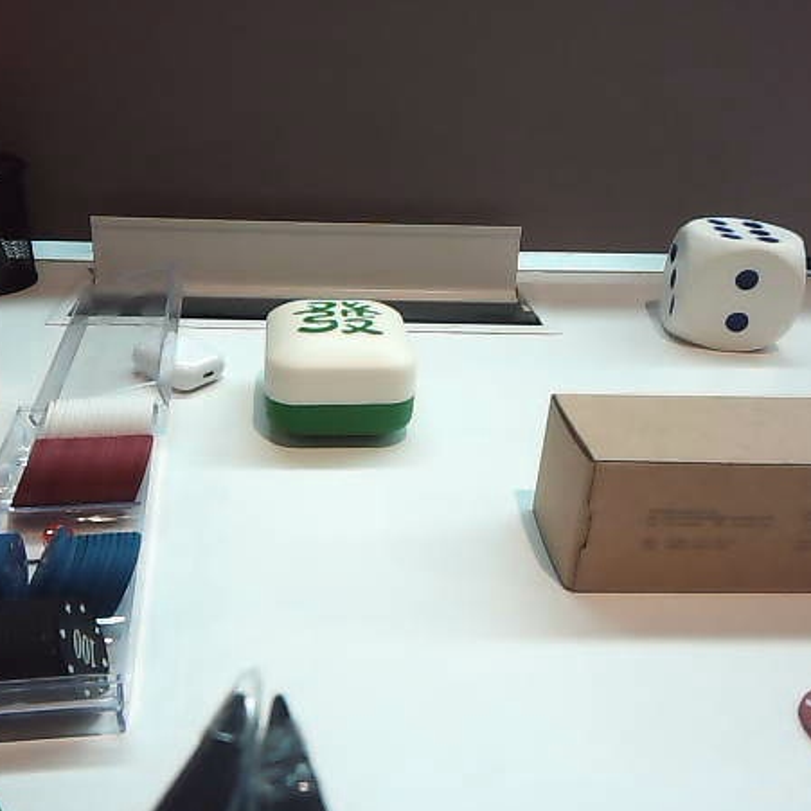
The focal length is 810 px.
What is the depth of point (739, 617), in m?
0.352
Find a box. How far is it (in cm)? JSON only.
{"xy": [668, 493], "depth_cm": 34.2}
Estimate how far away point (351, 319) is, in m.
0.481
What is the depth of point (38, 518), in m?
0.384
